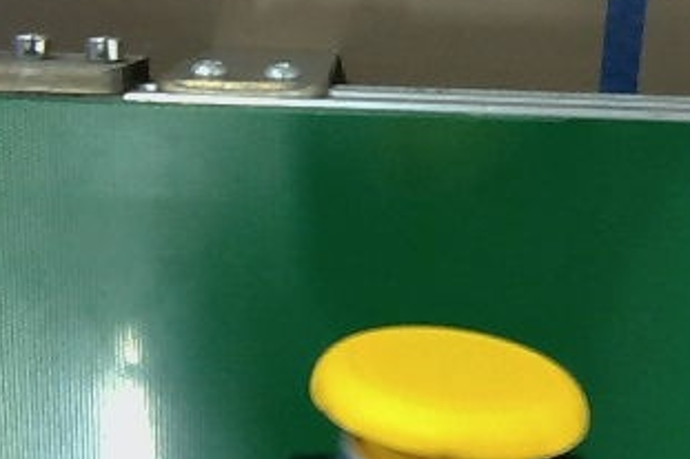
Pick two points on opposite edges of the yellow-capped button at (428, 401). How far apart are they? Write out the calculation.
Physical span ~ 3.9 cm
Opposite edges: (314, 376), (582, 436)
Span in the image = sqrt((582 - 314)**2 + (436 - 376)**2) = 275 px
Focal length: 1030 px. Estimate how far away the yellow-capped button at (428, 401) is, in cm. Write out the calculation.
Distance from the camera = focal length * physical span / span in the image = 1030 * 3.9 / 275 = 14.6 cm
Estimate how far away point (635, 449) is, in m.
0.218
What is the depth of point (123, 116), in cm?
20.4
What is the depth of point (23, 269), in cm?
21.1
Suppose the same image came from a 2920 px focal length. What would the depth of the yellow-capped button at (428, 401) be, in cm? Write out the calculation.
Distance from the camera = focal length * physical span / span in the image = 2920 * 3.9 / 275 = 41.4 cm
